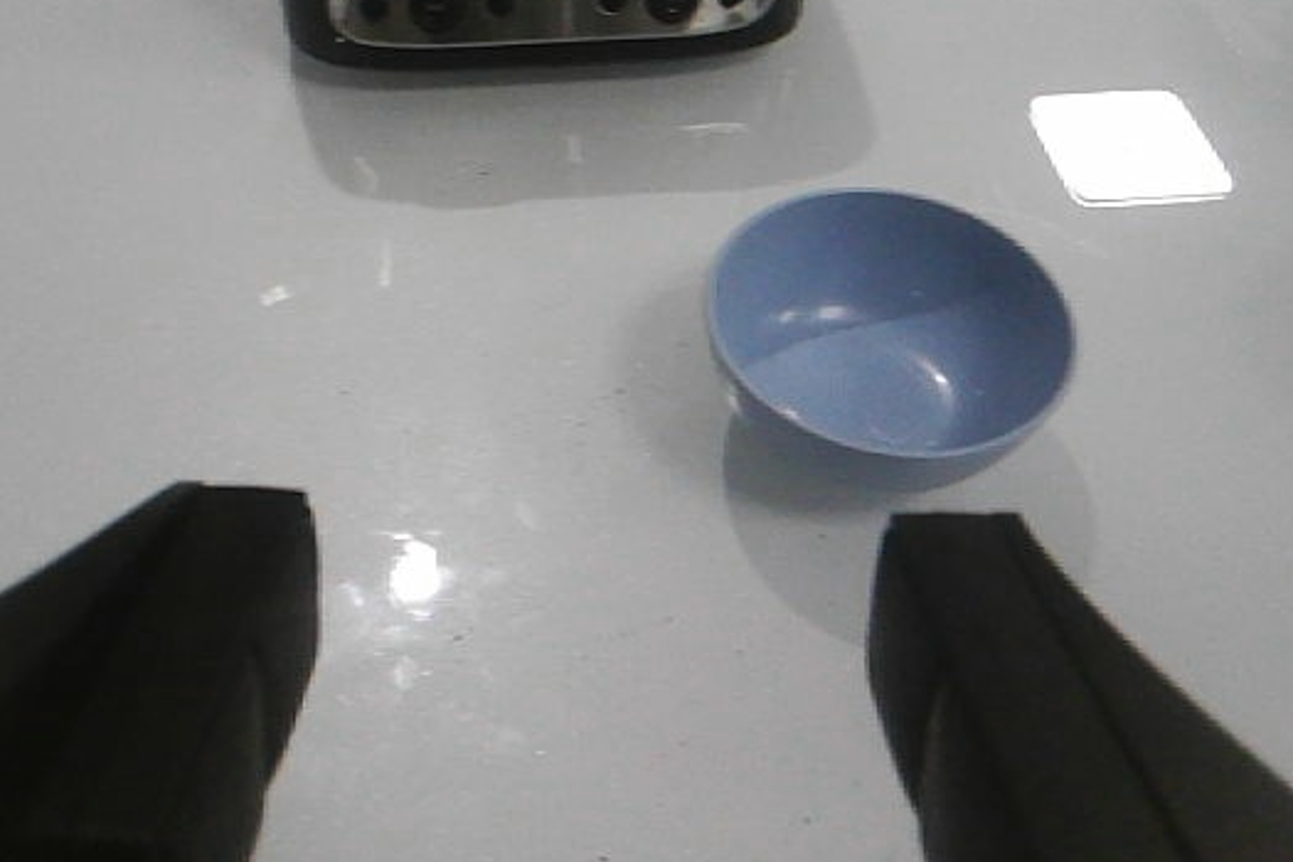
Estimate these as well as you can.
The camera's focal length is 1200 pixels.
The blue bowl at (887, 333) measures 13.0 centimetres across.
The blue bowl at (887, 333) sits 49.9 centimetres from the camera.
